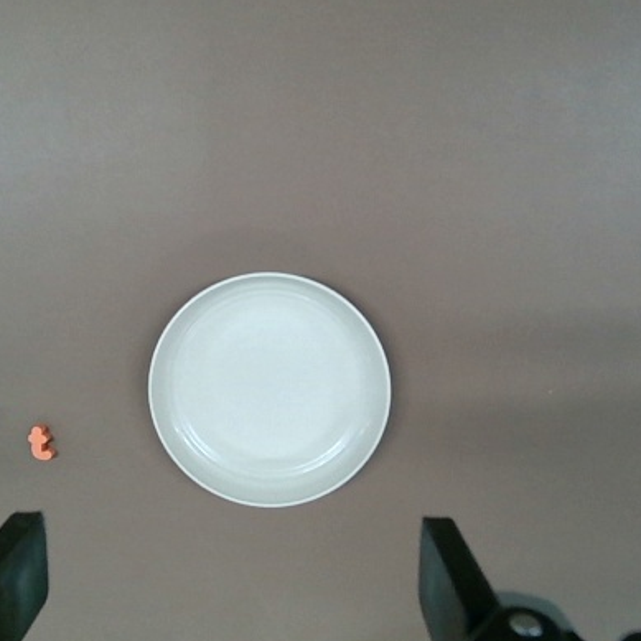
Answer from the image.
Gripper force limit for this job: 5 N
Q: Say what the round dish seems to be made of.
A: Glazed ceramic or smooth plastic
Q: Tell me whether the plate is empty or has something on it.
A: The plate is empty.
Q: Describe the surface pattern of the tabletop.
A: Plain, with no obvious pattern
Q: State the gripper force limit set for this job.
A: 5 N
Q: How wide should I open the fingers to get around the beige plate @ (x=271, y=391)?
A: I'd estimate 19.9 cm.
